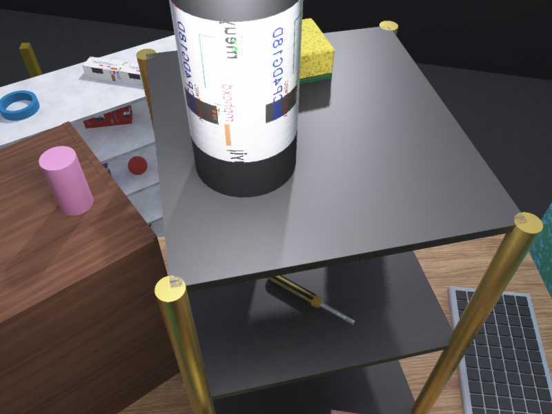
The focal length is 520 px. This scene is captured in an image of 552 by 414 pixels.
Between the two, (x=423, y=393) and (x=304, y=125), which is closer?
(x=304, y=125)

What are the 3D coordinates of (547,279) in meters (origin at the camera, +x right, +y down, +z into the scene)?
(0.515, 0.138, 0.980)

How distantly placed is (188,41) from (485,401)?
641mm

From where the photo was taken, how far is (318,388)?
0.737 metres

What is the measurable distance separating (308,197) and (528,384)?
1.713 feet

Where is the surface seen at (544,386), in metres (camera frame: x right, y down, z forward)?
(0.380, 0.254, 0.731)

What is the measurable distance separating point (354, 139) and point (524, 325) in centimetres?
51.0

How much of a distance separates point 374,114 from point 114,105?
1.034 m

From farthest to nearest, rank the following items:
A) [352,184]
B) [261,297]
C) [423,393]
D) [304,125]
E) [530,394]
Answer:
1. [530,394]
2. [423,393]
3. [261,297]
4. [304,125]
5. [352,184]

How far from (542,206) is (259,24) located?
7.331ft

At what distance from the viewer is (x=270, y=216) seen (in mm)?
412

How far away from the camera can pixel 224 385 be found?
53.0 centimetres

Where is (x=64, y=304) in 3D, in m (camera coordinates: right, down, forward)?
(-0.211, 0.098, 0.516)

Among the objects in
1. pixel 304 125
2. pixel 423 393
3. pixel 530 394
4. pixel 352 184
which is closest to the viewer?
pixel 352 184

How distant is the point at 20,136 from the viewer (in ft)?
4.218

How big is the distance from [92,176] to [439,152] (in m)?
0.387

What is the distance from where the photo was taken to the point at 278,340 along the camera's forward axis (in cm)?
56.3

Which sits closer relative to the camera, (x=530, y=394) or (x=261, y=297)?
(x=261, y=297)

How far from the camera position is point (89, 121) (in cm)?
153.7

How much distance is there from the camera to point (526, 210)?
2.209 metres

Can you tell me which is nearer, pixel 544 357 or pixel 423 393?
pixel 423 393

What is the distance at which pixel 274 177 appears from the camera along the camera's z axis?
1.375 ft

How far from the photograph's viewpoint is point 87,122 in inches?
60.53
